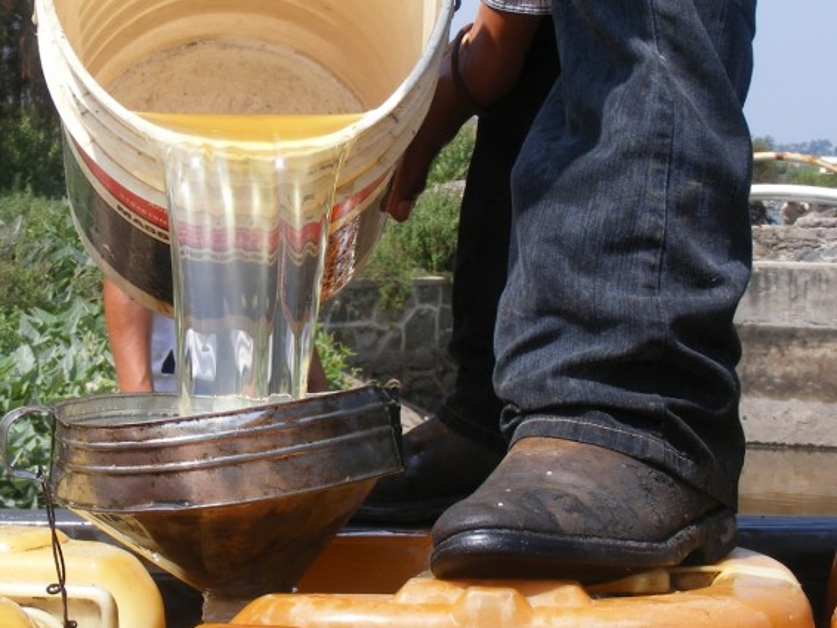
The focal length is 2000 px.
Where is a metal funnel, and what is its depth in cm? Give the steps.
Location: (222, 480)
Edges: (0, 433), (400, 469)
Size in the image = √((400 − 0)² + (469 − 433)²) = 402 px
Physical size ≈ 34.1 cm
Distance from the camera = focal length × physical size ÷ size in the image = 2000 × 34.1 ÷ 402 = 169.7 cm
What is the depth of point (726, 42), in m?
1.717
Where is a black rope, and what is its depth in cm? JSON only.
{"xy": [55, 554], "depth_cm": 182.9}
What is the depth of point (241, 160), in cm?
192.4
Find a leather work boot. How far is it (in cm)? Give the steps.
Location: (578, 517)
Edges: (436, 523), (732, 514)
Size in the image = √((732 − 436)² + (523 − 514)²) = 296 px
Physical size ≈ 23.7 cm
Distance from the camera = focal length × physical size ÷ size in the image = 2000 × 23.7 ÷ 296 = 160.1 cm
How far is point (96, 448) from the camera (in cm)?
170.6
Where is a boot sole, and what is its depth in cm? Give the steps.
Location: (577, 553)
Edges: (432, 562), (731, 544)
Size in the image = √((731 − 432)² + (562 − 544)²) = 300 px
Physical size ≈ 23.8 cm
Distance from the camera = focal length × physical size ÷ size in the image = 2000 × 23.8 ÷ 300 = 158.7 cm
